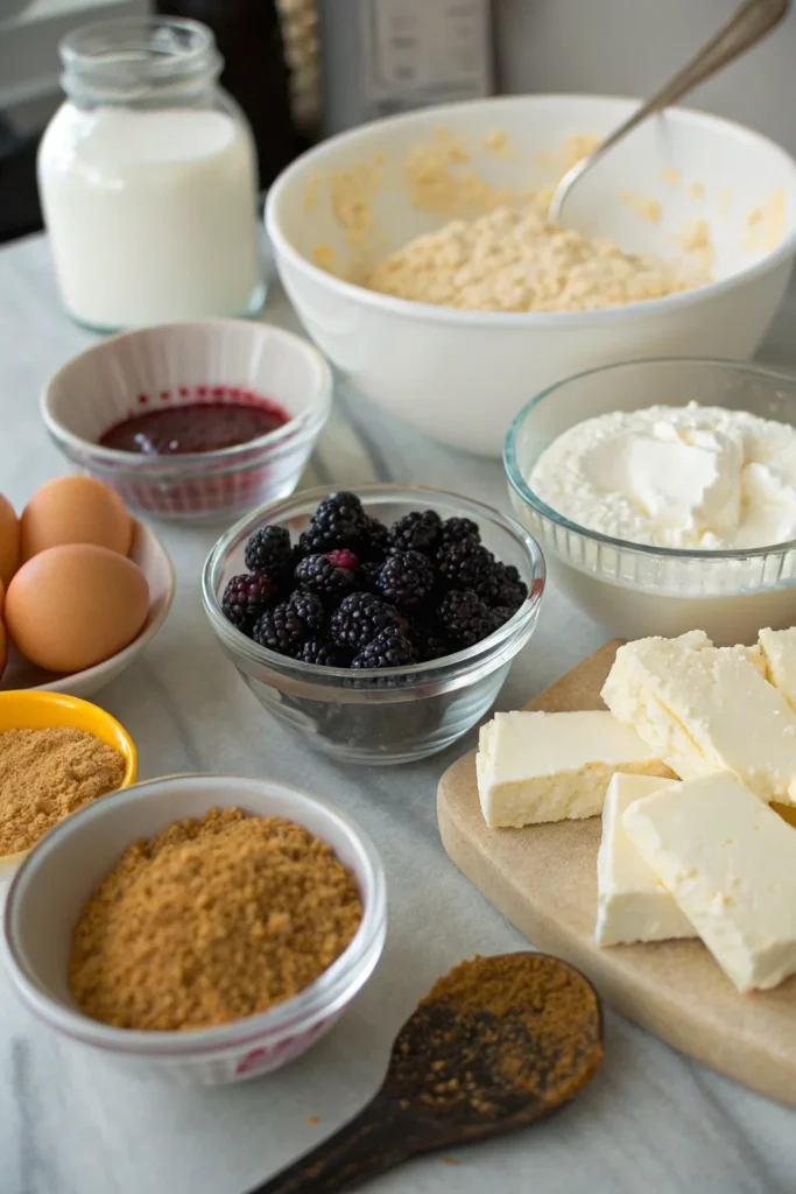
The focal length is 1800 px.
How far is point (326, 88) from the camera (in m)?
1.10
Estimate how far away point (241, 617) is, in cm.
65.6
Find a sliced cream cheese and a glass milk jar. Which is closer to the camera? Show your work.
Sliced cream cheese: at (555, 764), depth: about 62.1 cm
Glass milk jar: at (148, 181), depth: about 87.4 cm
Compare the depths: 62.1 < 87.4
Answer: sliced cream cheese
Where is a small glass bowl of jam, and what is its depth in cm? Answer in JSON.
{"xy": [192, 415], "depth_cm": 82.7}
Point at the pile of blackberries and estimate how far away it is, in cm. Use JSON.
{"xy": [371, 589], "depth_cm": 65.9}
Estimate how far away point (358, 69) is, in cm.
104.5
